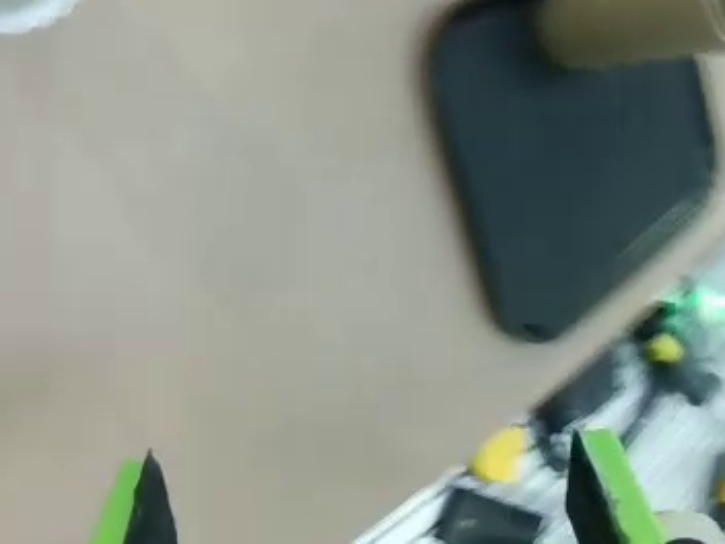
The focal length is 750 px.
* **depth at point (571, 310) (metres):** 0.575
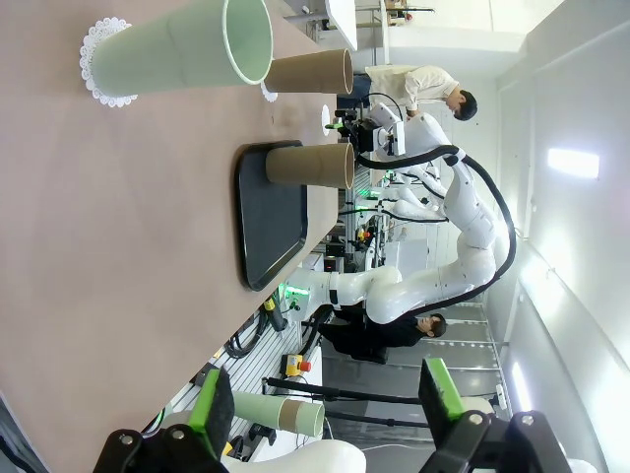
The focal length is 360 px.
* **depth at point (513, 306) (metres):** 3.726
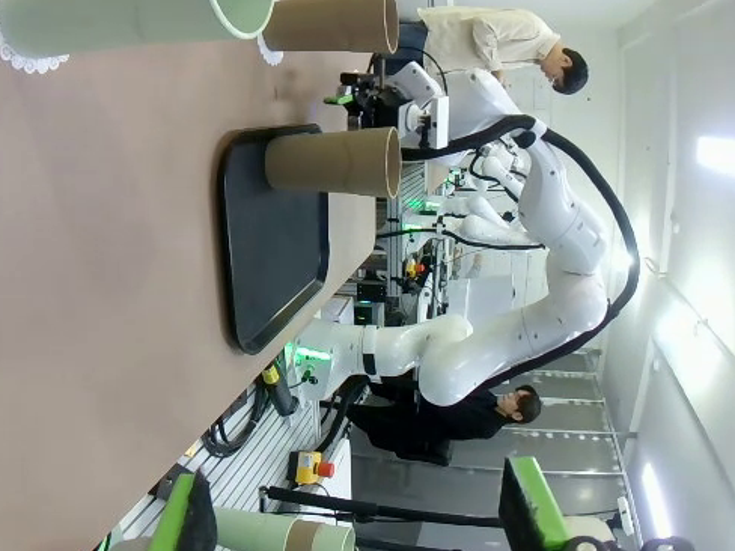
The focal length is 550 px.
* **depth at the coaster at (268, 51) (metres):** 0.642
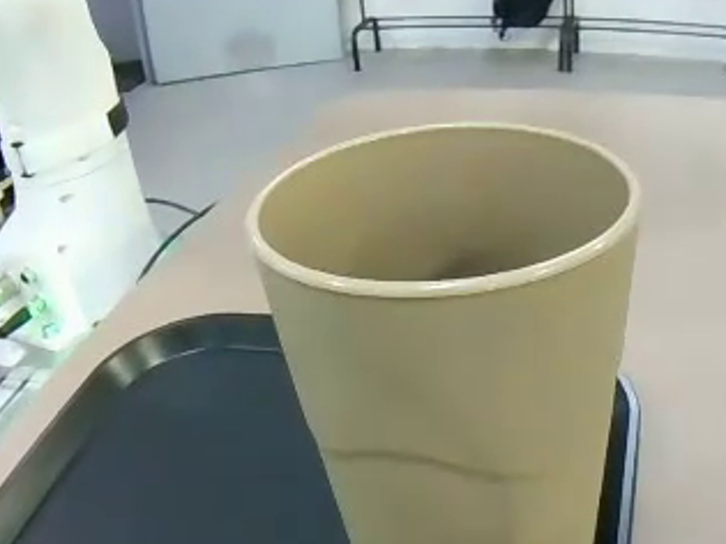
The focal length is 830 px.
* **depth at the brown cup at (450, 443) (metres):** 0.163
